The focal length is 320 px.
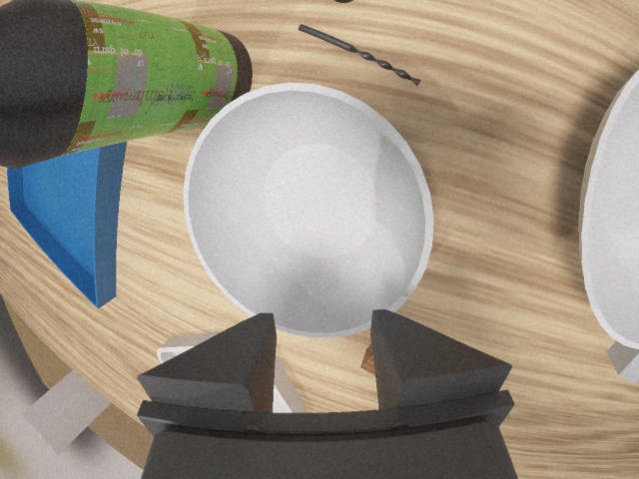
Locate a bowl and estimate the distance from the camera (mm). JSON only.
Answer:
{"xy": [308, 209], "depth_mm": 163}

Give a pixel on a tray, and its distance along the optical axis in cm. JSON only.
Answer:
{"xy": [67, 215], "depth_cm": 24.7}

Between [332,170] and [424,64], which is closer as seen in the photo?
[424,64]

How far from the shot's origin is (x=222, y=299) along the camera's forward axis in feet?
0.701

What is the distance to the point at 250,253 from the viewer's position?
170mm

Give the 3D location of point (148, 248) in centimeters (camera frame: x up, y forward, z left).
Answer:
(-0.7, 22.2, 13.1)

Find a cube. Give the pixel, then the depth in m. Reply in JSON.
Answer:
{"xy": [625, 361], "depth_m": 0.117}

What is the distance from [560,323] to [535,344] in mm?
20

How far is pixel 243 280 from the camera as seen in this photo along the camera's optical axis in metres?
0.164

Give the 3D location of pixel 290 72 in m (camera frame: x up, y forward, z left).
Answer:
(0.082, 0.143, 0.014)

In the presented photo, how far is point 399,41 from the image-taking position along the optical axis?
0.122m

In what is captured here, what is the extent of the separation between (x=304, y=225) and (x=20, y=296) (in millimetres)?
642

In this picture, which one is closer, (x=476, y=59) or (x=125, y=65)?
(x=125, y=65)

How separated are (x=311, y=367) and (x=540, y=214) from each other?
172 mm

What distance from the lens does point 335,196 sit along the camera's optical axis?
156mm

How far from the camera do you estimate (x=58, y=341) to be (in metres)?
0.406

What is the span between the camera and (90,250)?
0.250m

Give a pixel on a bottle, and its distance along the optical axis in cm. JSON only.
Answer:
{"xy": [107, 77], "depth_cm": 7.2}

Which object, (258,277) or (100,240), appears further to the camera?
(100,240)

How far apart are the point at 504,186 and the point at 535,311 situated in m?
0.074

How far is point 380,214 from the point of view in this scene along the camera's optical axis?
0.150 meters
